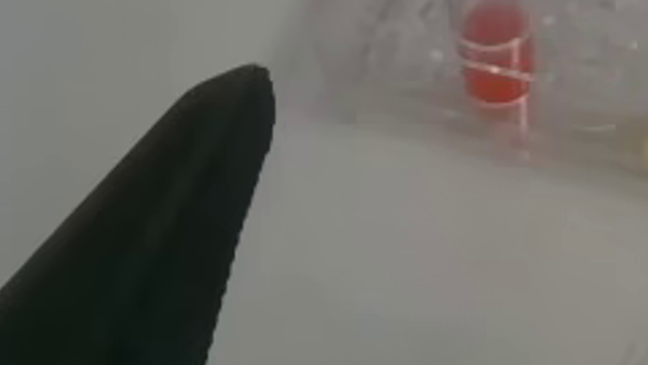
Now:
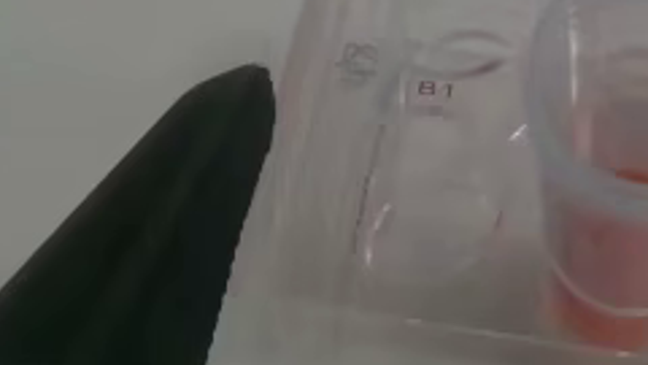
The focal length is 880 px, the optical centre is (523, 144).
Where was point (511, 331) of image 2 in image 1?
[444, 120]
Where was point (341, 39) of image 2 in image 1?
out of view
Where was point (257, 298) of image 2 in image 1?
[307, 89]
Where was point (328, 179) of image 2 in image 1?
[356, 34]
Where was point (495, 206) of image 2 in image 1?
[447, 55]
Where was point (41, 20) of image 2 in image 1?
out of view
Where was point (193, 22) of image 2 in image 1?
out of view
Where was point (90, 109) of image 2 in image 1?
out of view
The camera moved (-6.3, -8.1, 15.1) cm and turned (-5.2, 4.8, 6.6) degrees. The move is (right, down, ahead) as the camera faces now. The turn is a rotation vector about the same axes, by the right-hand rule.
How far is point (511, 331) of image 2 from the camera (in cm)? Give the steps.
In image 1: (444, 120)
Lens distortion: small
Corrected for the turn = (444, 120) rotated by (5.2, -4.8, -6.6) degrees = (361, 53)
Parallax in y = 53 − 331 = -278 px
Pixels from centre = 53 − 144 = -91 px
Depth = (focal length × move down − pixels from centre × move ahead) ÷ parallax = (880 × (-8.1) − (-91) × 15.1) ÷ (-278) = (-7128 − (-1374.1)) ÷ (-278) = -5753.9 ÷ (-278) = 20.7 cm
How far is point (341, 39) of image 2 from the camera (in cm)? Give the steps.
In image 1: out of view, so can't triangulate
Depth by eye ≈ 23.7 cm
